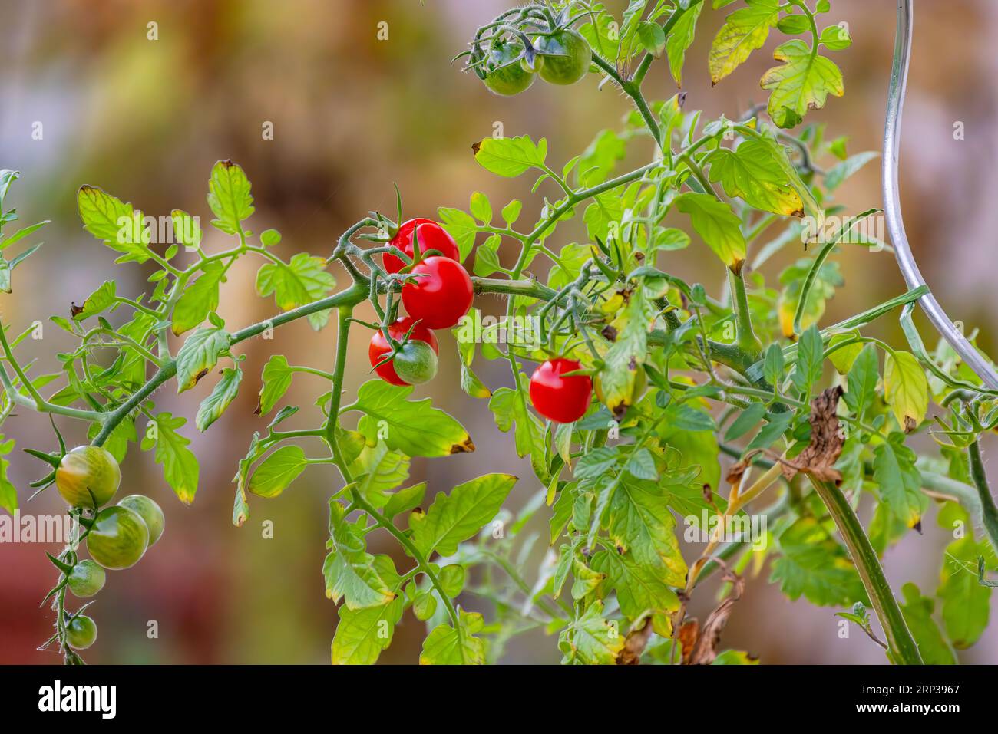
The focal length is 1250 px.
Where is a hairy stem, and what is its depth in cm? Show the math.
Location: (869, 574)
Edges: (809, 475), (913, 664)
Apparent size = √((913 - 809)² + (664 - 475)²) = 216 px
Actual size ≈ 8.3 cm
Depth = focal length × actual size / apparent size = 1250 × 8.3 / 216 = 48.0 cm
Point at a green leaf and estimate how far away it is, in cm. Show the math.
Location: (408, 422)
Edges: (358, 399), (473, 450)
Apparent size = √((473 - 358)² + (450 - 399)²) = 126 px
Actual size ≈ 4.8 cm
Depth = focal length × actual size / apparent size = 1250 × 4.8 / 126 = 47.6 cm
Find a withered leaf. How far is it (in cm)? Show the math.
Location: (712, 627)
Edges: (687, 664), (741, 577)
Apparent size = √((741 - 687)² + (664 - 577)²) = 102 px
Actual size ≈ 4.3 cm
Depth = focal length × actual size / apparent size = 1250 × 4.3 / 102 = 52.7 cm
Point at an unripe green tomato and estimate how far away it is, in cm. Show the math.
Location: (88, 477)
Edges: (59, 491), (117, 462)
Apparent size = √((117 - 59)² + (491 - 462)²) = 65 px
Actual size ≈ 2.2 cm
Depth = focal length × actual size / apparent size = 1250 × 2.2 / 65 = 42.3 cm
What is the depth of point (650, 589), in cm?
46.2
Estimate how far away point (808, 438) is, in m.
0.44
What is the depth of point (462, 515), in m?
0.49
